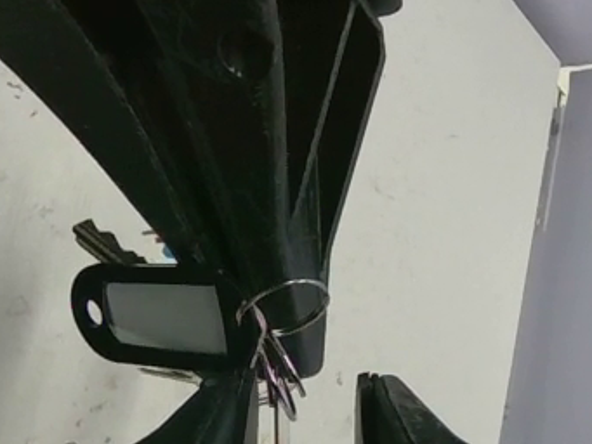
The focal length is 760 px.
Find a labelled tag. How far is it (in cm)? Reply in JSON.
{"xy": [153, 311], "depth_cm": 15.0}
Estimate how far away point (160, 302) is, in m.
0.150
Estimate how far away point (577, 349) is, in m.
0.820
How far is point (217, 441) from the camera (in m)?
0.106
